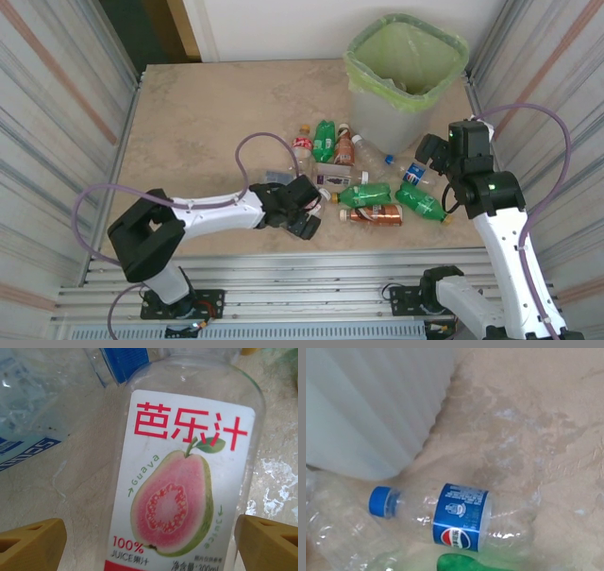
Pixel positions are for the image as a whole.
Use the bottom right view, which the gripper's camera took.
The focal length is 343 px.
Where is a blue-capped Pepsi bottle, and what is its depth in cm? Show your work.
Location: (449, 515)
Edge pixels: (370, 501), (533, 531)
Apparent size = sqrt((533 - 370)**2 + (531 - 501)**2) = 166 px
Physical size ~ 15.4 cm
Depth = focal length * physical size / apparent size = 343 * 15.4 / 166 = 31.8 cm
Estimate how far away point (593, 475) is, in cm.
34.5
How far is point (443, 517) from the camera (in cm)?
29.9
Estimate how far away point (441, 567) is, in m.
0.298
